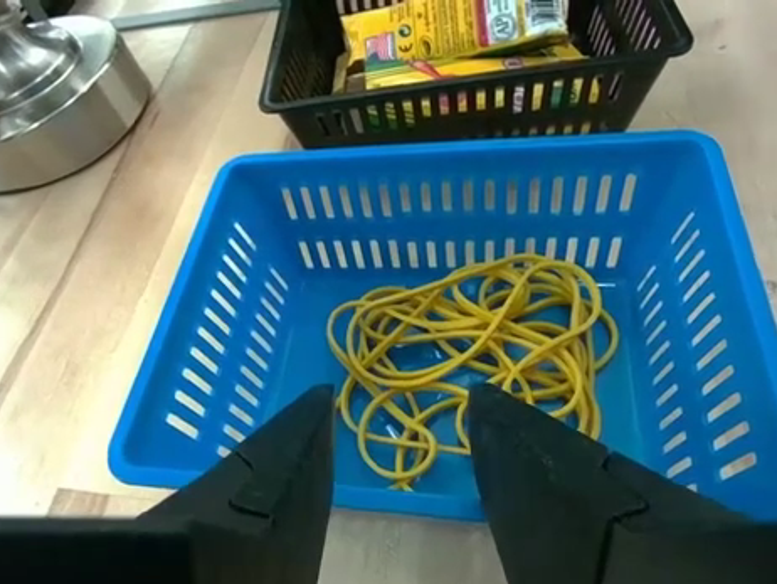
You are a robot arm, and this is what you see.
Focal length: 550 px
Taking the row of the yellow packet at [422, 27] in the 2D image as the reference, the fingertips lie below it.
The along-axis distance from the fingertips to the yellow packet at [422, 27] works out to 6.3 inches.
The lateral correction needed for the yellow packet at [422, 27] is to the right.
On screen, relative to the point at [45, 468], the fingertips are higher.
